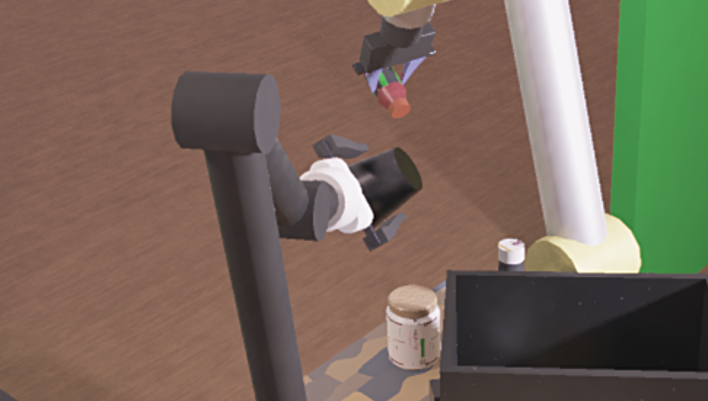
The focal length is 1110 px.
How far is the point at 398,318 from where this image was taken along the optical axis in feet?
4.82

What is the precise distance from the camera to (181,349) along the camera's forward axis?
8.805ft

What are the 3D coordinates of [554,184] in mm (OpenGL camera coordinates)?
(246, 20, -1365)

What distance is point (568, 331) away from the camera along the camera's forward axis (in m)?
1.31

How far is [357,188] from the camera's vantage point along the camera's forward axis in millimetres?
1161

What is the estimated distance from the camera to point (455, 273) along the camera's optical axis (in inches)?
50.87

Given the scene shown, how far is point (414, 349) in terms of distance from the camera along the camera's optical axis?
1479mm

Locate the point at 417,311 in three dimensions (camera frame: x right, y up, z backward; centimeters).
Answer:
(8.3, -14.4, -145.6)

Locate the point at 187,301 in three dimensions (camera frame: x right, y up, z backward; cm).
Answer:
(-43.3, -26.1, -288.0)

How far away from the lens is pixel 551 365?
4.364 ft

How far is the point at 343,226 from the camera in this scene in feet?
3.88

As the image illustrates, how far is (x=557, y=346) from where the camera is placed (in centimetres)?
131.7
